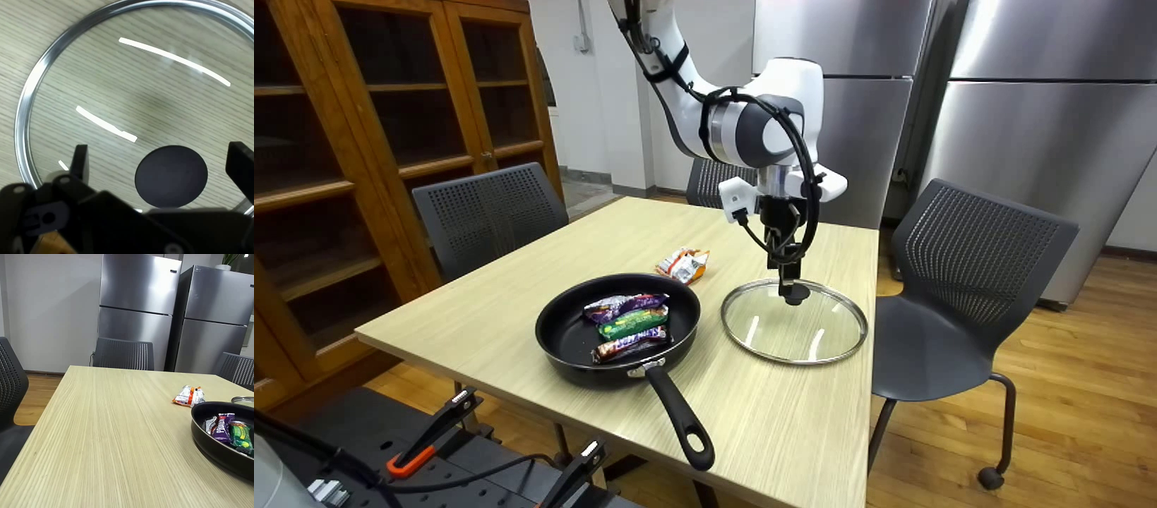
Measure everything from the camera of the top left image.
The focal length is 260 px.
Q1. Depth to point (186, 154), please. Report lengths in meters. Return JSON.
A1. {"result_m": 0.200}

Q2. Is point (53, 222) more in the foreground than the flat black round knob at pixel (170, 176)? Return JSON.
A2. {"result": true}

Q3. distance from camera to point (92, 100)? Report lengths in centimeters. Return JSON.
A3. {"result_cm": 24.6}

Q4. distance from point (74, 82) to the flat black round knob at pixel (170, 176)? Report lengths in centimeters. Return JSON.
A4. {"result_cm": 12.0}

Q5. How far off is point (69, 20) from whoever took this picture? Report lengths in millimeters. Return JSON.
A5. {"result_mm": 218}

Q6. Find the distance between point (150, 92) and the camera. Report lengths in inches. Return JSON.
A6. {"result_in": 9.8}

